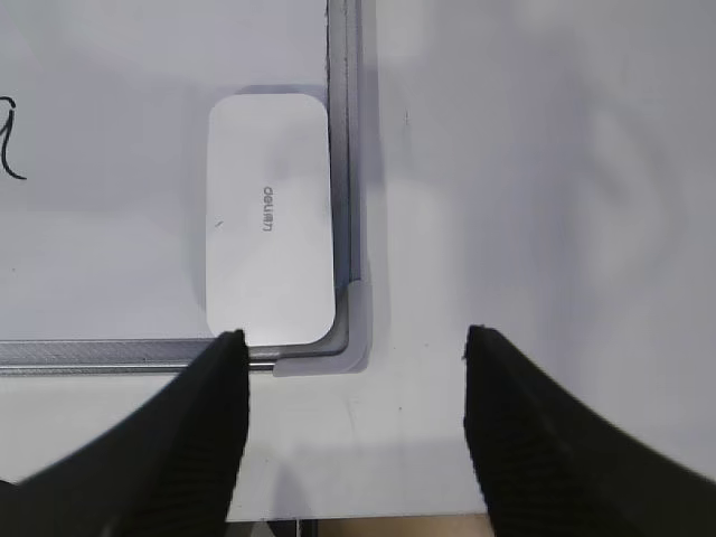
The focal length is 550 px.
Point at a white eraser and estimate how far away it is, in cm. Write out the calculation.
Pixel: (270, 220)
Endpoints: (262, 95), (272, 345)
Apparent size = √((272 - 262)² + (345 - 95)²) = 250 px
True size ≈ 12.9 cm
Depth = focal length × true size / apparent size = 550 × 12.9 / 250 = 28.4 cm
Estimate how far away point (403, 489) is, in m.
0.285
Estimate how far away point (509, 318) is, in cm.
30.6
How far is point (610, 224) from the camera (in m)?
0.320
